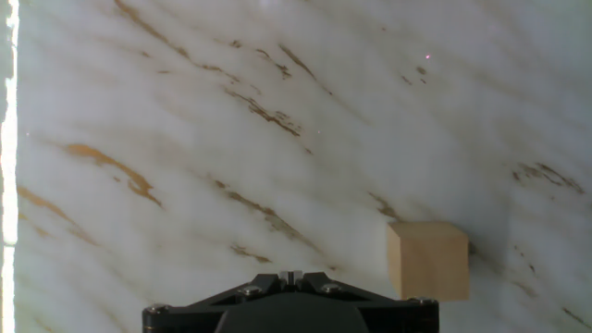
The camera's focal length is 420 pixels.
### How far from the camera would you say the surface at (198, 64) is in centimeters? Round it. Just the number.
41

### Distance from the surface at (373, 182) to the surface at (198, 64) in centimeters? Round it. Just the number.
21

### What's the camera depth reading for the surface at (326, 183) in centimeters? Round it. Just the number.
42

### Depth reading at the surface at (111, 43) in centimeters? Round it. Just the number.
41

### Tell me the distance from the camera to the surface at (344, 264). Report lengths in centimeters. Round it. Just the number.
43

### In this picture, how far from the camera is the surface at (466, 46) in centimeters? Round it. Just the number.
41

